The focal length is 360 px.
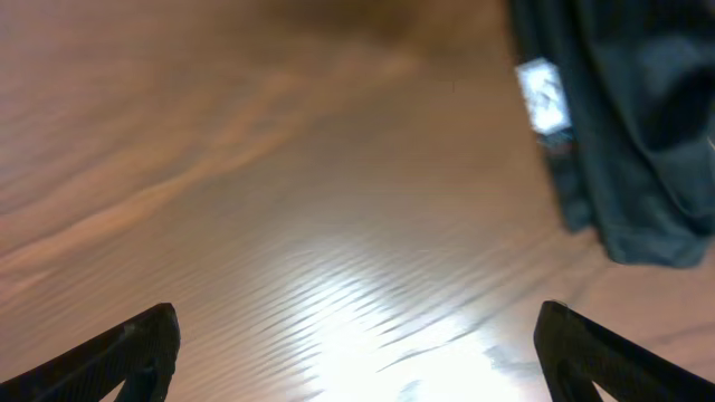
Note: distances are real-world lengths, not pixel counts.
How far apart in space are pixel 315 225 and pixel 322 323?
0.218 ft

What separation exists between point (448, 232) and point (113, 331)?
0.18 m

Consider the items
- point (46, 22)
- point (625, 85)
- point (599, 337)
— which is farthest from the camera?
point (46, 22)

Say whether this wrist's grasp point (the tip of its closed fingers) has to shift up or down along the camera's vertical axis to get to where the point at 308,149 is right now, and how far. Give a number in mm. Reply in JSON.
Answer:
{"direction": "up", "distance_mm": 65}

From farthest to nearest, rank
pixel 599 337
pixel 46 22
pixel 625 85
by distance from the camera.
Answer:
pixel 46 22, pixel 625 85, pixel 599 337

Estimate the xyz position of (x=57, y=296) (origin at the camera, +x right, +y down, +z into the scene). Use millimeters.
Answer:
(-206, 67, 249)

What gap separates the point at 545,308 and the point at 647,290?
18.5 cm

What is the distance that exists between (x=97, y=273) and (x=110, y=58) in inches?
5.51

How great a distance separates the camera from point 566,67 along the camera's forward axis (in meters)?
0.20

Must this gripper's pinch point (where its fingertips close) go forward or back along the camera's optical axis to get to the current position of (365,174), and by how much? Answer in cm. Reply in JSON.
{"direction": "forward", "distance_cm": 12.4}

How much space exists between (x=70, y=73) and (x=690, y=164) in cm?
35.9

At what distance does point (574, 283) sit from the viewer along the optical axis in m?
0.22

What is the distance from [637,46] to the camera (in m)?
0.19

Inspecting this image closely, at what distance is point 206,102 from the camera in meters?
0.22

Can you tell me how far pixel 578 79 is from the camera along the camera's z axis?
19.8 cm

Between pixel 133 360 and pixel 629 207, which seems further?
pixel 629 207

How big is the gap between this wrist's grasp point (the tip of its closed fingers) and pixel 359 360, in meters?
0.16

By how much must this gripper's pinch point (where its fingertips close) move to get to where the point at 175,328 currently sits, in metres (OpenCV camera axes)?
(-0.047, -0.001, 0.001)

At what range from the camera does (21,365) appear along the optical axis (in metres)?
0.26

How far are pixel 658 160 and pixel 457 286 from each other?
12.9 cm

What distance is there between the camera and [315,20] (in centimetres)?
20.5

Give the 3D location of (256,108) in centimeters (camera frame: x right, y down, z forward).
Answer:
(-5.8, -5.4, 21.6)

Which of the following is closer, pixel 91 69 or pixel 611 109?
pixel 611 109

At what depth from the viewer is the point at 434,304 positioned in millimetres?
230

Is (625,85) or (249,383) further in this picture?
(249,383)

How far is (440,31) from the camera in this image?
7.94 inches

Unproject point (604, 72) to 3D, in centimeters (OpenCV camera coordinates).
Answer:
(13.3, -6.8, 19.1)
